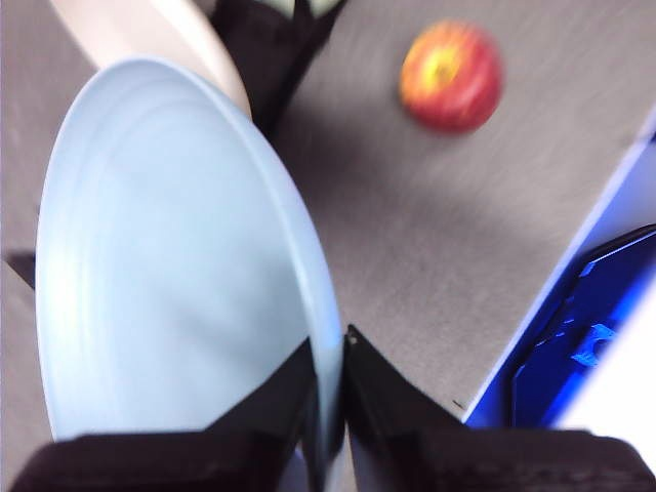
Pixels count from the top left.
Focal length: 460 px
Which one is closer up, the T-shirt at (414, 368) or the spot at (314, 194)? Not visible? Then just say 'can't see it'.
can't see it
Depth estimate for the blue plate at (175, 257), please. Roughly is fine. Write numbers in words. Not visible? Then just say 'can't see it'.
Twenty centimetres.
